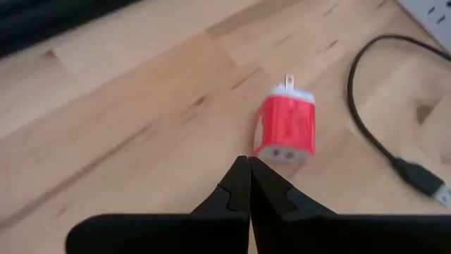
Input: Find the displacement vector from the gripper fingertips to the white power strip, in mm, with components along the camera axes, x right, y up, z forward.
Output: (195, 138, 123)
